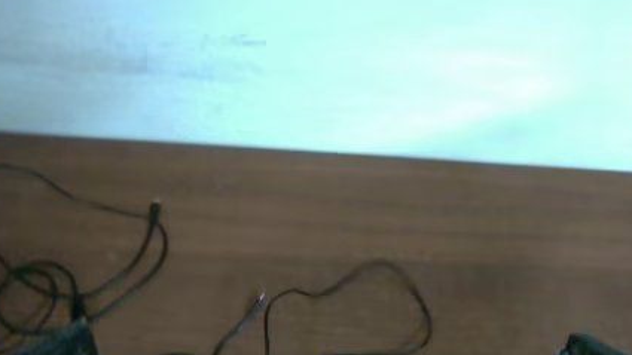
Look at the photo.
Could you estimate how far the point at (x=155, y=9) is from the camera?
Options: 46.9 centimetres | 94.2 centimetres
46.9 centimetres
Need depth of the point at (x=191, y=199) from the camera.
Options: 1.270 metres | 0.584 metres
0.584 metres
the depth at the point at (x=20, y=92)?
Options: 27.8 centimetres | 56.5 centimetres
56.5 centimetres
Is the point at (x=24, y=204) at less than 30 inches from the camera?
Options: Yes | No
Yes
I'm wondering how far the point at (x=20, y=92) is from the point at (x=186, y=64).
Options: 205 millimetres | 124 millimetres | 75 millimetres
205 millimetres
